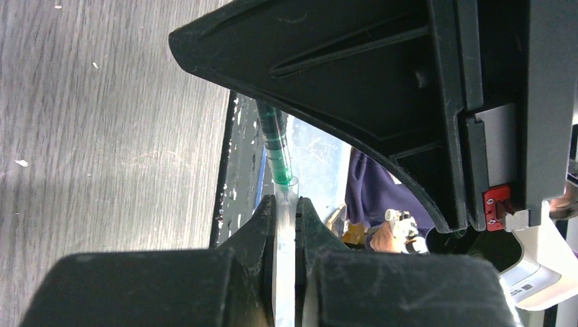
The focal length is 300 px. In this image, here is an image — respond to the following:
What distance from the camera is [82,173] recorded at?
128 mm

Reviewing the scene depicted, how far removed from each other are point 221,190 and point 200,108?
0.228 ft

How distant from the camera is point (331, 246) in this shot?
0.276 feet

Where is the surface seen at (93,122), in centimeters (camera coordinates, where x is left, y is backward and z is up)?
(8.7, -13.0, 1.9)

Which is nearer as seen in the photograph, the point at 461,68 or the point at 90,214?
the point at 461,68

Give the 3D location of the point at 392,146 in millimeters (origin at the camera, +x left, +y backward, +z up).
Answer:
(-35, -100, 7)

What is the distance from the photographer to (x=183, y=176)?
0.622 feet

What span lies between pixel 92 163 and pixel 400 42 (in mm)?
134

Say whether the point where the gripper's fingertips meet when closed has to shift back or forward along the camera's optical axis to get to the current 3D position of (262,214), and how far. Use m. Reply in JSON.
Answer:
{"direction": "back", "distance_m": 0.038}

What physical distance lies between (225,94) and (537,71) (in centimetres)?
19.1

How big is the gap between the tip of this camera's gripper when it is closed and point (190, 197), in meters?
0.081

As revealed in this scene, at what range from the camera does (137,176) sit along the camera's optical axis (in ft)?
0.510

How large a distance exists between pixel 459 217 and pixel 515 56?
5.4cm

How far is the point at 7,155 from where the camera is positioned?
0.337ft

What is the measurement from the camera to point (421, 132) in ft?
0.319

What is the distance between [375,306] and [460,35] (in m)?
0.068

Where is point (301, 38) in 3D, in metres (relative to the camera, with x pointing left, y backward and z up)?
(-0.004, -0.089, 0.038)

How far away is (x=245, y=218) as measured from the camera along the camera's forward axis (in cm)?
27.5

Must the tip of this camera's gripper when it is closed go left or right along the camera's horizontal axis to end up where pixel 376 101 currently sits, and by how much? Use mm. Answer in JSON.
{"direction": "right", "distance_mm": 31}

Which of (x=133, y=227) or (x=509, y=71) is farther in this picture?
(x=133, y=227)

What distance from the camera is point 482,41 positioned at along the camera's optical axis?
0.245 feet

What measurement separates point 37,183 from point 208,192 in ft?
0.372

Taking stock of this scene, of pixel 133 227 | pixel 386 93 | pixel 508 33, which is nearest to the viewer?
pixel 508 33

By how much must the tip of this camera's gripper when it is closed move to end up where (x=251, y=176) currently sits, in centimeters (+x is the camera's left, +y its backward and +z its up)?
(3.3, -12.7, 0.8)

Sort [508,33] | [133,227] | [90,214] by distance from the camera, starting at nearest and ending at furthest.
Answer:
[508,33] < [90,214] < [133,227]

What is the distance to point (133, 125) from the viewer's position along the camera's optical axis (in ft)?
0.492

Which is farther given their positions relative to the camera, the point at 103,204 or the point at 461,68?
the point at 103,204
